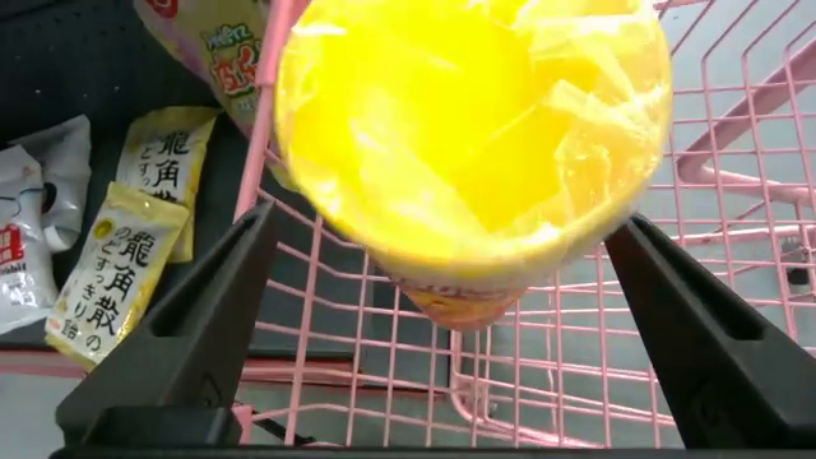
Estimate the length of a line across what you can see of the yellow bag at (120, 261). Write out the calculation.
True span ≈ 18.4 cm
Edges: (75, 358), (151, 197)
Span in the image = √((151 − 75)² + (358 − 197)²) = 178 px
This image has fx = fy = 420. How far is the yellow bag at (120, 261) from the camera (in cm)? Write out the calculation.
Depth = focal length × true span / span in the image = 420 × 18.4 / 178 = 43.4 cm
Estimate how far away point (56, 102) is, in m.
0.514
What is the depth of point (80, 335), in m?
0.440
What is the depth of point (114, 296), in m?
0.440
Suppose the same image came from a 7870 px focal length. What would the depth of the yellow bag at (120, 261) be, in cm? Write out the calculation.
Depth = focal length × true span / span in the image = 7870 × 18.4 / 178 = 813.5 cm
